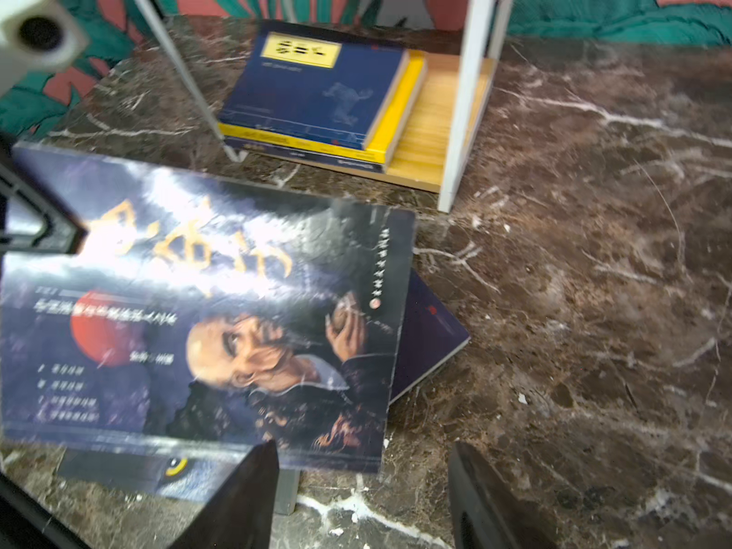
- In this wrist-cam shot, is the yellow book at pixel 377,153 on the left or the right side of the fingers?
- right
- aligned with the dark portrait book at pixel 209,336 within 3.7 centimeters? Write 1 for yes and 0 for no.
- 0
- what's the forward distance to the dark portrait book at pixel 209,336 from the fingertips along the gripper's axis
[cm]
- The dark portrait book at pixel 209,336 is 8.9 centimeters ahead.
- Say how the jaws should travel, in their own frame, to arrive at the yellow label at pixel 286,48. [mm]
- In the end effector's own frame, reaching the yellow label at pixel 286,48 takes a move of 80 millimeters left, 156 millimeters up and 375 millimeters forward.
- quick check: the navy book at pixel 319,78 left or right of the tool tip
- It's left for the navy book at pixel 319,78.
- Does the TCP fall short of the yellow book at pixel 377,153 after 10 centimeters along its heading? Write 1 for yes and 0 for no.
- 1
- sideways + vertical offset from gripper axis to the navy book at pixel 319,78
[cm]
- The alignment correction needed for the navy book at pixel 319,78 in the gripper's frame is 3.9 centimeters left and 12.4 centimeters up.
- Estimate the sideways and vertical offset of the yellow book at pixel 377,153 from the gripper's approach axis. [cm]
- In the gripper's frame, pointing the fingers straight at the yellow book at pixel 377,153 calls for a shift of 2.1 centimeters right and 5.9 centimeters up.
